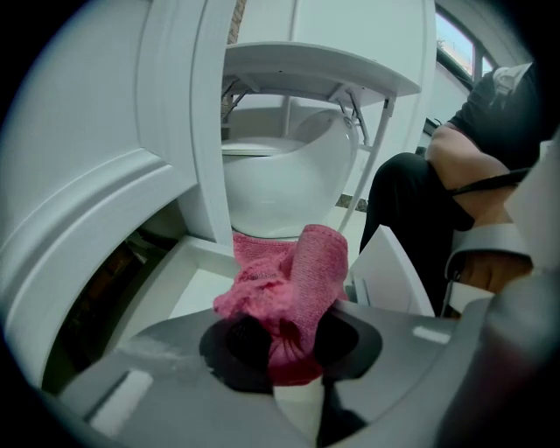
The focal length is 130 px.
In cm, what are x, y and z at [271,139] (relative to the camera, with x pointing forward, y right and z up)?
(44.4, -4.1, 32.8)

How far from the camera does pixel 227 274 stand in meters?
0.18

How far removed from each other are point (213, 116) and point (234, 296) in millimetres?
173

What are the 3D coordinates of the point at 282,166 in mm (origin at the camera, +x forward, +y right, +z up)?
(411, -1, 197)

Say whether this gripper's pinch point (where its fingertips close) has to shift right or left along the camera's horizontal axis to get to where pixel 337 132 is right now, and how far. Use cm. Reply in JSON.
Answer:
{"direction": "right", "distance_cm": 18.5}

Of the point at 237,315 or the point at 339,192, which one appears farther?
the point at 339,192

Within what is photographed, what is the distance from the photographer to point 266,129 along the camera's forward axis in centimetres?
79.2

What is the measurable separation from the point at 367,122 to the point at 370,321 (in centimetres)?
112.2

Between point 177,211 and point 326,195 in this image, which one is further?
point 326,195

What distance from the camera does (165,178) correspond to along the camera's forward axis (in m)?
0.08

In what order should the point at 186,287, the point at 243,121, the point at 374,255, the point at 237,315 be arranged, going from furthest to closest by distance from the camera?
the point at 243,121, the point at 186,287, the point at 374,255, the point at 237,315

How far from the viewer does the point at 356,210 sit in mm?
1008

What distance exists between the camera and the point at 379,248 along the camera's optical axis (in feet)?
0.36

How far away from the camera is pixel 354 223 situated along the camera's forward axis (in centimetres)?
87.1

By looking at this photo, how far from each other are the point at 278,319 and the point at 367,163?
0.58m

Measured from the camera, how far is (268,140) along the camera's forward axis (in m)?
0.43

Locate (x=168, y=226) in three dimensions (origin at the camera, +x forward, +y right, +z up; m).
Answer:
(0.185, -0.195, 0.001)

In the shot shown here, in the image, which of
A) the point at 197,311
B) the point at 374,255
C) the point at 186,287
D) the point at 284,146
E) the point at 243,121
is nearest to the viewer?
the point at 374,255

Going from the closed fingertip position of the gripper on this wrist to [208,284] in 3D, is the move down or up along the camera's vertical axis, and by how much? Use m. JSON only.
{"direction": "down", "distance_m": 0.034}

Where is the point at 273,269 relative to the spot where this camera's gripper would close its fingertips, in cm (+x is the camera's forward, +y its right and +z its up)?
(-2.7, -1.4, 2.6)

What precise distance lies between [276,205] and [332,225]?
0.47m

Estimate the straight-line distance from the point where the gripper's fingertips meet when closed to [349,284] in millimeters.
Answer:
76

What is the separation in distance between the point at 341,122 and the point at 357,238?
2.107ft

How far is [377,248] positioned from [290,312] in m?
0.11

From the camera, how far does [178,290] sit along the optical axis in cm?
14.6

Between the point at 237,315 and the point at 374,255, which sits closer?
the point at 237,315

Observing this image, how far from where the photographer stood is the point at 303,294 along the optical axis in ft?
0.22
